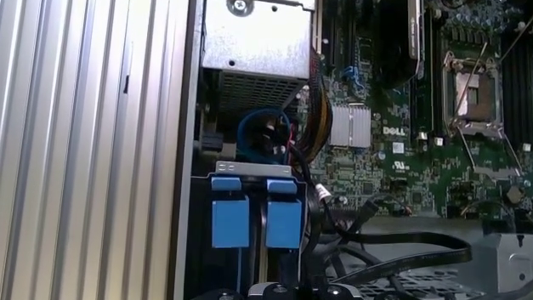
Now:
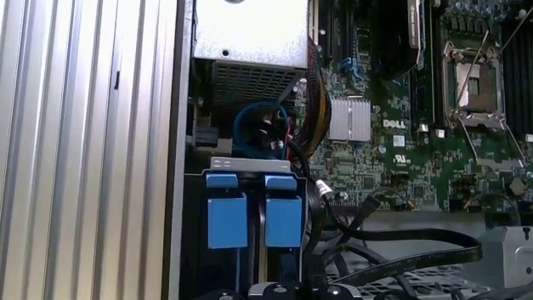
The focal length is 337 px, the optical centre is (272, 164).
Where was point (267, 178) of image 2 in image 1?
[269, 182]
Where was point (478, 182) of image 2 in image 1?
[475, 189]
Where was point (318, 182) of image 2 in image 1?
[317, 186]
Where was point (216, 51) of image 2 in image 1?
[223, 61]
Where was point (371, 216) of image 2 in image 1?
[370, 221]
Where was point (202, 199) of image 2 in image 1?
[207, 201]
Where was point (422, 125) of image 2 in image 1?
[421, 133]
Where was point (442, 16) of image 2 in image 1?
[443, 27]
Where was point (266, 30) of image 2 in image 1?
[271, 42]
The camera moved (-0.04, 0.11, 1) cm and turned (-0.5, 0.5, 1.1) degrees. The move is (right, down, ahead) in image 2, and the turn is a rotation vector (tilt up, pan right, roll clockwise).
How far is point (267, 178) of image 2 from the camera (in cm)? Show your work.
Match in image 1: (269, 182)
Lens distortion: small
Without the rotation = (269, 182) rotated by (0.5, -0.5, -1.1) degrees = (266, 179)
Shift in x = 266 - 267 = -1 px, too small to triangulate
Depth by eye: about 18.3 cm
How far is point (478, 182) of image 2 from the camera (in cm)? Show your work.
Match in image 1: (475, 189)
Lens distortion: small
Without the rotation = (475, 189) rotated by (0.5, -0.5, -1.1) degrees = (471, 182)
Shift in x = 471 - 478 = -7 px, too small to triangulate
Depth by eye: about 36.8 cm
